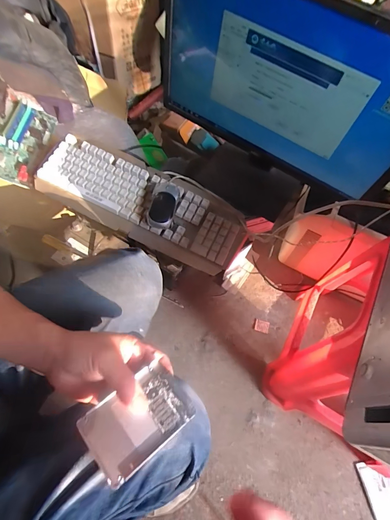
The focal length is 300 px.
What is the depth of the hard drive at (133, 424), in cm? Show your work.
Endpoints: (91, 456), (182, 380)
Physical size ≈ 11.8 cm
Size in pixels = sqrt((182 - 91)^2 + (456 - 380)^2) = 119 px
Distance from the camera = focal length * physical size / size in pixels = 300 * 11.8 / 119 = 29.7 cm
